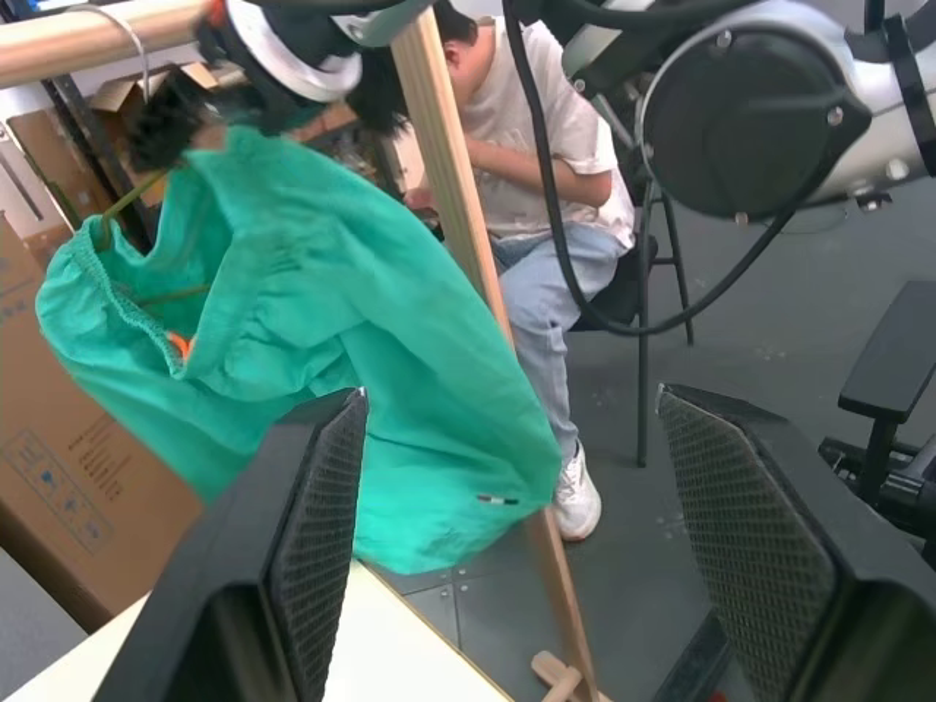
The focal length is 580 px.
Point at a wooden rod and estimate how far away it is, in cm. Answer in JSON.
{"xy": [73, 40], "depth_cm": 31.9}
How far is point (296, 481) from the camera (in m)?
0.070
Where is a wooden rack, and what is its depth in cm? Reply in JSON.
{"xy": [452, 204], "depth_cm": 47.1}
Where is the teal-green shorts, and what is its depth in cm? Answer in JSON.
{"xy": [306, 351], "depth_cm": 36.8}
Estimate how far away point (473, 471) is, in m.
0.369
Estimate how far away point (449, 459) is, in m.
0.369
